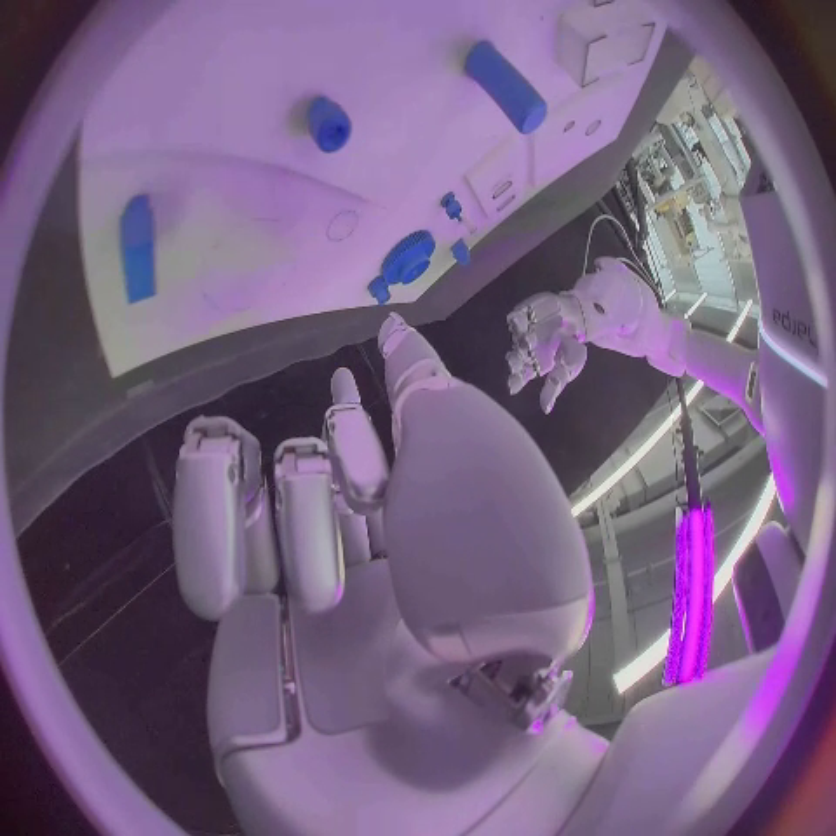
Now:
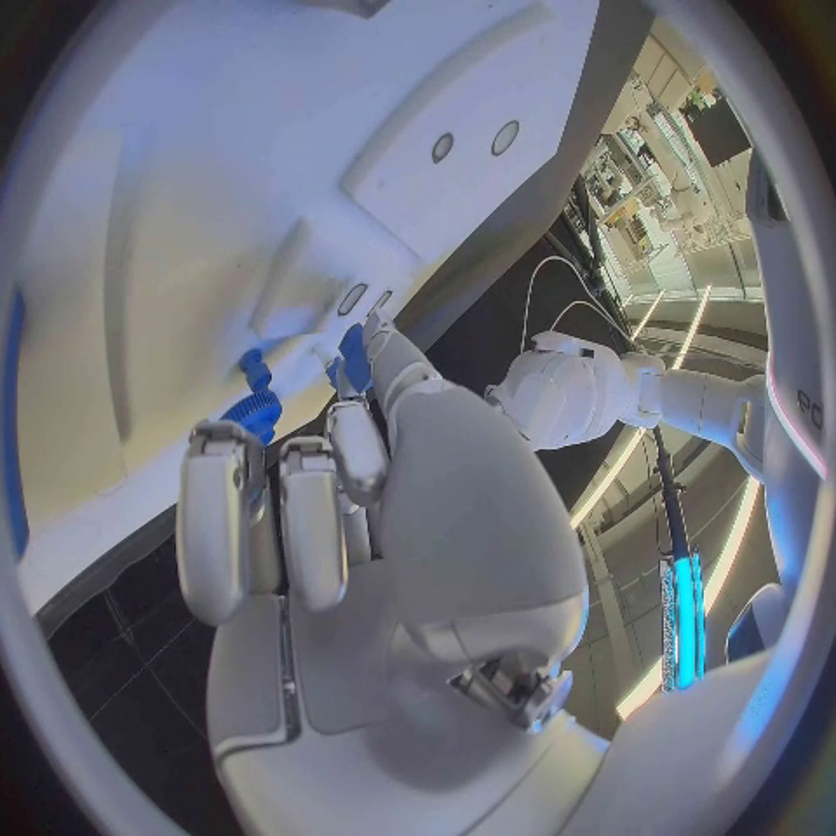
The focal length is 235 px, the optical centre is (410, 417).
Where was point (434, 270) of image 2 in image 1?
[528, 200]
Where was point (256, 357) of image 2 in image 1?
[452, 201]
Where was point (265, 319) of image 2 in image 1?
[475, 178]
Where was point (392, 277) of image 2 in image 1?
[516, 192]
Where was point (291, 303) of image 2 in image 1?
[485, 177]
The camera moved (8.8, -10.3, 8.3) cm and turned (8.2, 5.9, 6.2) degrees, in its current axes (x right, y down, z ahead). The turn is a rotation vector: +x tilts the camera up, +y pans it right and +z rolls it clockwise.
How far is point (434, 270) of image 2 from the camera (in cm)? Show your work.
Match in image 1: (528, 200)
Lens distortion: too large to triangulate
Estimated depth ~ 21.7 cm
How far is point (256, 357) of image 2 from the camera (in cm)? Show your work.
Match in image 1: (452, 201)
Lens distortion: too large to triangulate
Estimated depth ~ 11.2 cm
